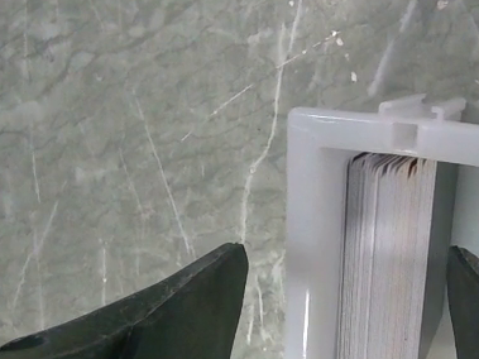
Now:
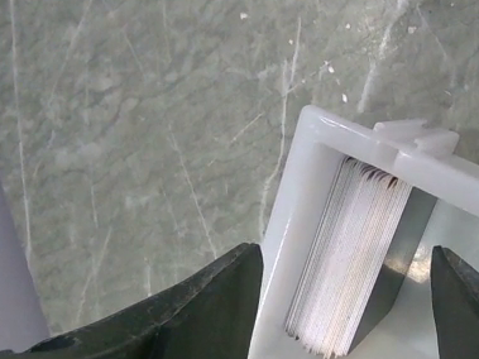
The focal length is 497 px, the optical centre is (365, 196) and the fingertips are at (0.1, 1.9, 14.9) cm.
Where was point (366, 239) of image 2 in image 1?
[400, 244]
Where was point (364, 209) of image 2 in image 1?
[388, 210]
